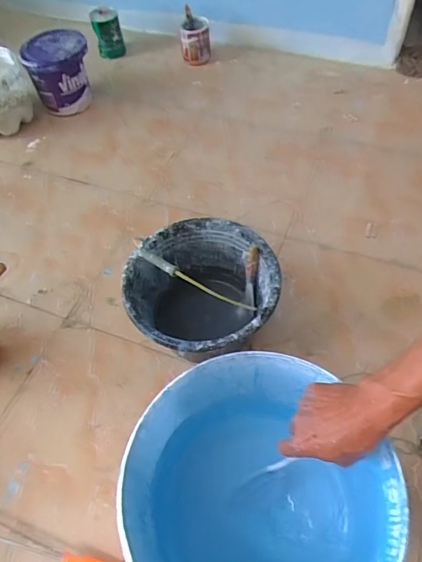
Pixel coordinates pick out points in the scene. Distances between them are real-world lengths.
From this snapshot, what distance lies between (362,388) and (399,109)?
1.21 meters

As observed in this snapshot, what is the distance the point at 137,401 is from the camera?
0.90 metres

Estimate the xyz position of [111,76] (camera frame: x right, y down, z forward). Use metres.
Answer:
(-0.347, -0.716, 1.546)

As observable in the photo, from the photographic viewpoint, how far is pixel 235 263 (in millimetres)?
984

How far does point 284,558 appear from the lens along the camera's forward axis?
2.043 ft

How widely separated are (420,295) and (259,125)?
2.247 ft

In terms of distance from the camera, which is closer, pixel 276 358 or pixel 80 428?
pixel 276 358

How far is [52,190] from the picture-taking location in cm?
125.1

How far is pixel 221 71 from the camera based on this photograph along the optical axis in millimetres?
1510

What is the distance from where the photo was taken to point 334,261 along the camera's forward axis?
1.06 m

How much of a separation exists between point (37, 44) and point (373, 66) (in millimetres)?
1099

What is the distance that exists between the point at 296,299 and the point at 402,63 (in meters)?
0.99

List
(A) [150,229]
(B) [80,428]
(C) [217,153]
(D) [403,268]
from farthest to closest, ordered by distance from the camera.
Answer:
(C) [217,153], (A) [150,229], (D) [403,268], (B) [80,428]

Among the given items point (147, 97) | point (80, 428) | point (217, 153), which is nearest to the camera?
point (80, 428)

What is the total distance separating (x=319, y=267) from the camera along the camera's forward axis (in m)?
1.05

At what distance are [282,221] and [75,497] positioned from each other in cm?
77.7

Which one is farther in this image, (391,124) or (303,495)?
(391,124)

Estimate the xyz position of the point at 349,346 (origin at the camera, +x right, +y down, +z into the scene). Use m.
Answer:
(0.293, 0.139, 0.935)

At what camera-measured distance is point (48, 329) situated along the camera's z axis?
39.61 inches

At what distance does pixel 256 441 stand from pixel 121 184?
819 mm

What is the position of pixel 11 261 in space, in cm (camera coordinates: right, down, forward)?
(-50.3, -5.0, 111.4)

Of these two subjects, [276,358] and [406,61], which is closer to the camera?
[276,358]

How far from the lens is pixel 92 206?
118.9cm
